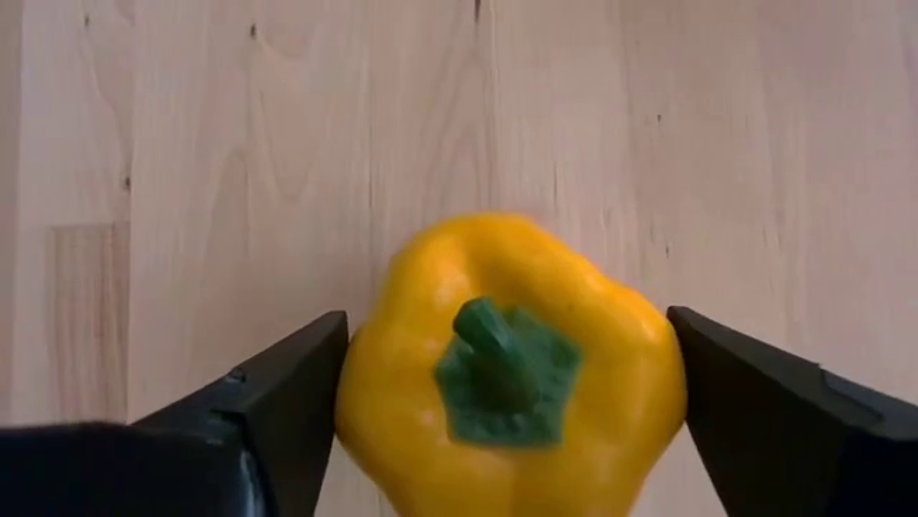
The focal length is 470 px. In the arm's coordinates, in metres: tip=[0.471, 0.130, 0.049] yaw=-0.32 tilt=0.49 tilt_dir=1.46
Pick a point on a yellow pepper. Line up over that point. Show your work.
Yellow pepper: at (511, 408)
Where the gripper would land: (503, 339)
Offset right in the image: about 0.001 m
Offset up in the image: about -0.010 m
Image right, in the arm's axes = (cos(yaw), sin(yaw)) = (cos(-0.32), sin(-0.32)) = (0.949, -0.315)
Image up, in the arm's axes = (-sin(yaw), cos(yaw)) = (0.315, 0.949)
Move = offset right * image right + offset up * image up = 0.001 * (0.949, -0.315) + (-0.010) * (0.315, 0.949) = (-0.002, -0.010) m
Target = tip + move = (0.471, 0.130) + (-0.002, -0.010) = (0.469, 0.120) m
Distance to move = sqrt((-0.002)^2 + (-0.010)^2) = 0.010 m
Lined up before the move (within 0.02 m)? 0.010 < 0.02, so yes
